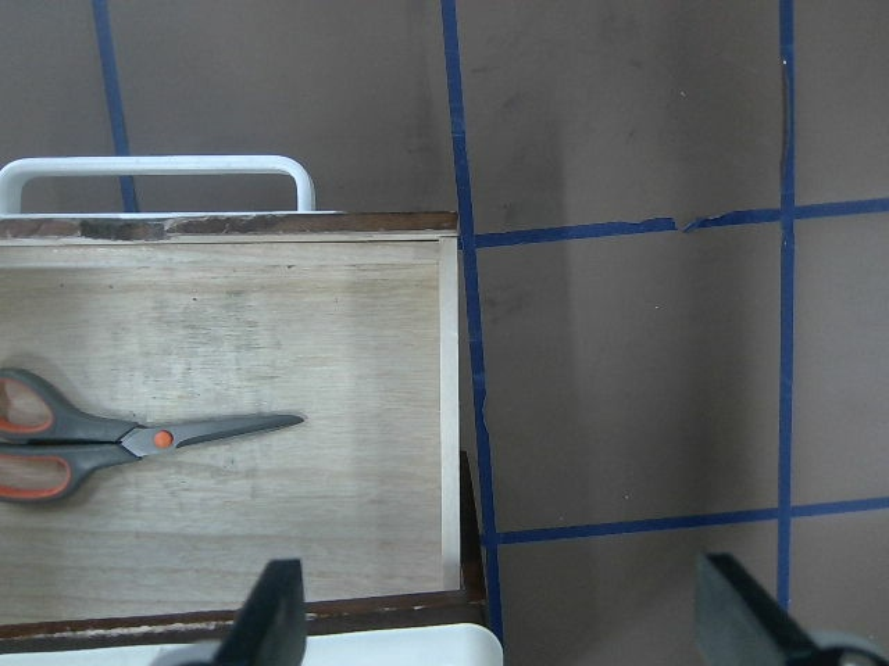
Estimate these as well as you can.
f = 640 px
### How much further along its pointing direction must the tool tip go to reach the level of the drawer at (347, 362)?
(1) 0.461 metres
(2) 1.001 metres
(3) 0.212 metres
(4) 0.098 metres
3

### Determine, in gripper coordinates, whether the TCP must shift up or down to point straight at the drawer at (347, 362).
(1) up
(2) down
1

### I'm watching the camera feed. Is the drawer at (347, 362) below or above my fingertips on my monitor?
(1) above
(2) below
1

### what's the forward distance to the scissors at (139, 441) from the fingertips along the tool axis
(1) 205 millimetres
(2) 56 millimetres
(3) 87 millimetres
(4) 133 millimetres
1

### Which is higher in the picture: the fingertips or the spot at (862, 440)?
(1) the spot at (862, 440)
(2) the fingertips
1

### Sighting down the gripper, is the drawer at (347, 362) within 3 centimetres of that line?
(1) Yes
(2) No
2

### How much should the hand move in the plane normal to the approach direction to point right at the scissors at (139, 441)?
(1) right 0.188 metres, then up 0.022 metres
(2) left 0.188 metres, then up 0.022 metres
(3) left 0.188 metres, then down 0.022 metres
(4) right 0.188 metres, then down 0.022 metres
3

